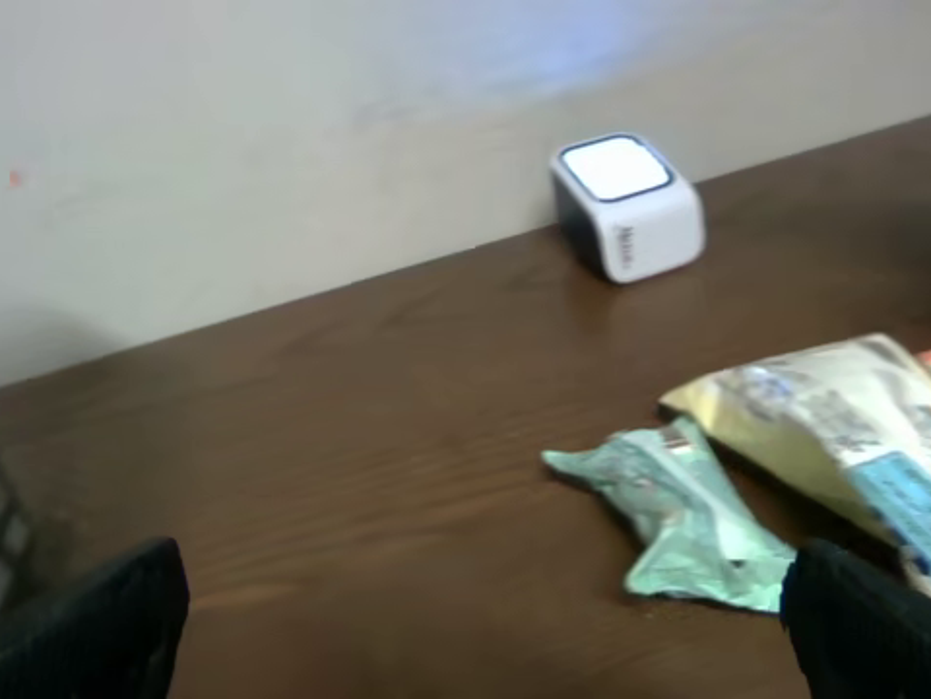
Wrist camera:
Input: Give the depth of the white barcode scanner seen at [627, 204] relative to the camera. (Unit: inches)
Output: 18.8 inches.
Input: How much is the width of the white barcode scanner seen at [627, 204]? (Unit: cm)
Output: 11.5 centimetres.
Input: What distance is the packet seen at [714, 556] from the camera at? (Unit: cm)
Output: 25.2 centimetres.
